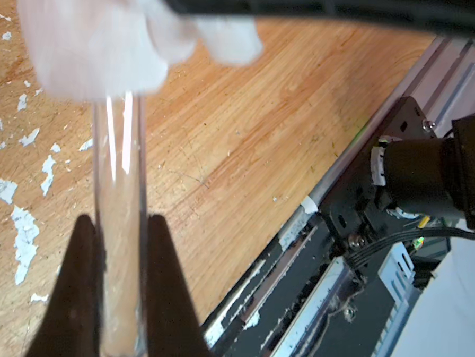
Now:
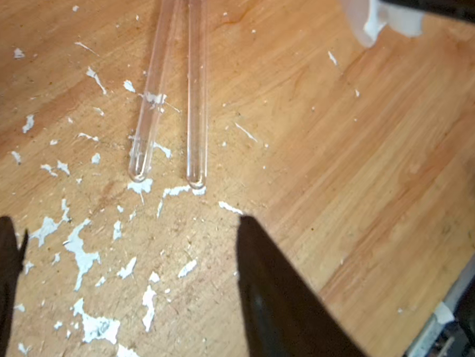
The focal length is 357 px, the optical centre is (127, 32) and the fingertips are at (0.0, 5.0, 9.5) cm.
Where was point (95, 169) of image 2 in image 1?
[5, 45]
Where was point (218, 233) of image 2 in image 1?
[120, 117]
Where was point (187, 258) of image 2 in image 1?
[89, 135]
